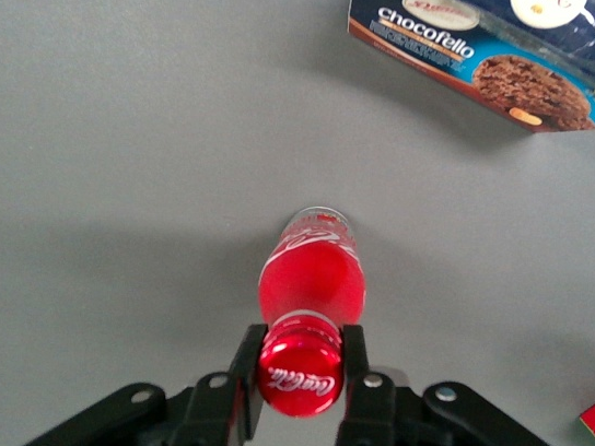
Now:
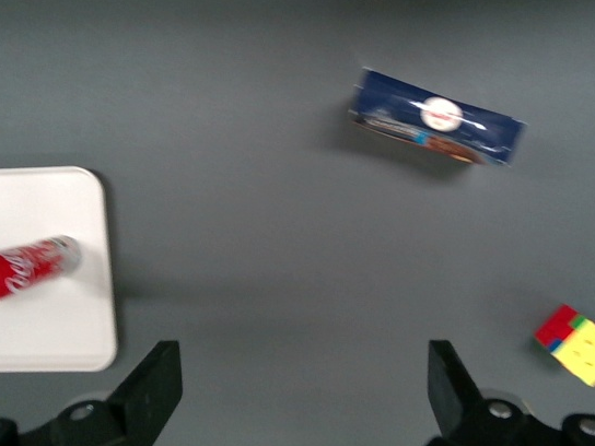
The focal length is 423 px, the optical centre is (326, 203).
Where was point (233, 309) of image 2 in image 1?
[112, 310]
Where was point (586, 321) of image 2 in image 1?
out of view
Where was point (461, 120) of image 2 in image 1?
[585, 10]
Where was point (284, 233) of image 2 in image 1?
[212, 199]
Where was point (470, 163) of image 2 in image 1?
[537, 130]
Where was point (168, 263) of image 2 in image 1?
[14, 220]
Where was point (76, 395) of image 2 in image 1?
out of view
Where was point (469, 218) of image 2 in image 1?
[514, 220]
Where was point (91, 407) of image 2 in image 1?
on the gripper
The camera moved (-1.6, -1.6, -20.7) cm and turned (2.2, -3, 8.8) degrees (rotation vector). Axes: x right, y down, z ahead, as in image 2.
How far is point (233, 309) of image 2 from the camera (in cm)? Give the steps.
Same point in image 1: (112, 310)
Lens distortion: small
With the camera's turn undone = (112, 310) rotated by (-2.2, 3, -8.8) degrees = (156, 354)
Shift in x = 156 - 233 = -77 px
Pixels from centre = 156 - 326 = -170 px
Depth = (focal length * move right - pixels from centre * move ahead) / shift = (423 * (-1.6) - (-170) * (-20.7)) / (-77) = (-676.8 - 3519) / (-77) = -4195.8 / (-77) = 54.5 cm
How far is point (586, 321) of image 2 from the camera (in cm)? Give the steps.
Same point in image 1: out of view, so can't triangulate
Depth by eye: about 46.0 cm
